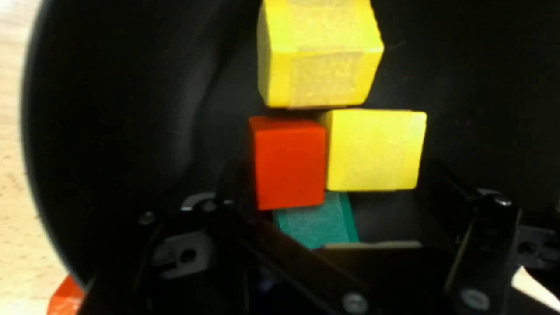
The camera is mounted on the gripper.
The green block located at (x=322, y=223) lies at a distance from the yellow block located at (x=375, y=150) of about 4 centimetres.
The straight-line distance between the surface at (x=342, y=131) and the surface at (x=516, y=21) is 8 centimetres.
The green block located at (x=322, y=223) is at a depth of 14 centimetres.
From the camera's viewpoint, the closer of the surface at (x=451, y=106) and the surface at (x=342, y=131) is the surface at (x=342, y=131).
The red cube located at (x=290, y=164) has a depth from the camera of 13 centimetres.
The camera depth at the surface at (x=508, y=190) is 14 centimetres.
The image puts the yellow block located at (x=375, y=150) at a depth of 13 centimetres.
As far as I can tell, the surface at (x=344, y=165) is 13 centimetres from the camera.
